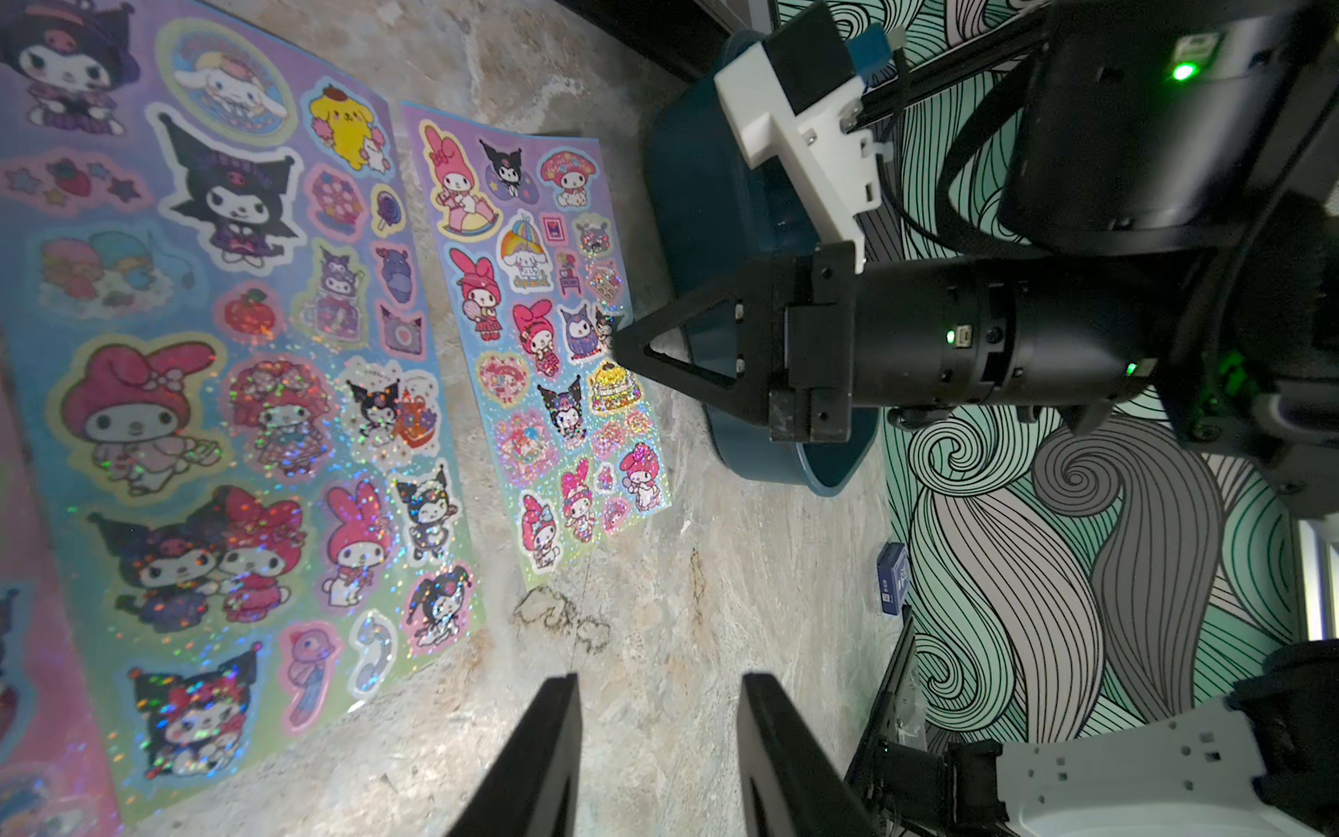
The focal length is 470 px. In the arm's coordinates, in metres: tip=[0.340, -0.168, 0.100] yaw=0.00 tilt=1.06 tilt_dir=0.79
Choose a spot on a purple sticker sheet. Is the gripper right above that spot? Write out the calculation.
Purple sticker sheet: pixel (513, 190)
Where the gripper would land: (434, 632)
Offset right in the picture ≈ 0.015 m
Offset up in the picture ≈ 0.158 m
Picture right, in the arm's axes = (cos(yaw), sin(yaw)) = (cos(0.00), sin(0.00)) = (1.000, 0.000)
Picture up, in the arm's axes = (-sin(yaw), cos(yaw)) = (0.000, 1.000)
Move = offset right × picture right + offset up × picture up = 0.015 × (1.000, 0.000) + 0.158 × (0.000, 1.000) = (0.015, 0.158) m
Goal = tip + move = (0.340, -0.168) + (0.015, 0.158) = (0.355, -0.010) m
Distance to move = √(0.015² + 0.158²) = 0.159 m
Lined up (within 0.02 m)? 0.159 ≥ 0.02, so no
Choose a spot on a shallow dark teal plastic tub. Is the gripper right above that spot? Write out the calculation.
Shallow dark teal plastic tub: pixel (732, 216)
Where the gripper would land: (434, 632)
Offset right in the picture ≈ 0.118 m
Offset up in the picture ≈ 0.183 m
Picture right, in the arm's axes = (cos(yaw), sin(yaw)) = (cos(0.00), sin(0.00)) = (1.000, 0.000)
Picture up, in the arm's axes = (-sin(yaw), cos(yaw)) = (0.000, 1.000)
Move = offset right × picture right + offset up × picture up = 0.118 × (1.000, 0.000) + 0.183 × (0.000, 1.000) = (0.118, 0.183) m
Goal = tip + move = (0.340, -0.168) + (0.118, 0.183) = (0.458, 0.015) m
Distance to move = √(0.118² + 0.183²) = 0.218 m
Lined up (within 0.02 m)? 0.218 ≥ 0.02, so no
